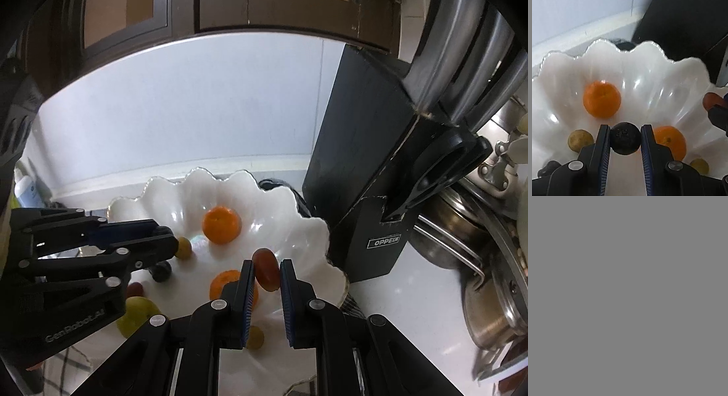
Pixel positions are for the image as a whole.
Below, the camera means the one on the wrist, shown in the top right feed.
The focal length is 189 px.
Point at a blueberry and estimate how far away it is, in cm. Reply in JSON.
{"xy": [626, 138], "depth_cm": 11.5}
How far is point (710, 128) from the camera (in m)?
0.201
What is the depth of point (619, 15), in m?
0.307
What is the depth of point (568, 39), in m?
0.264
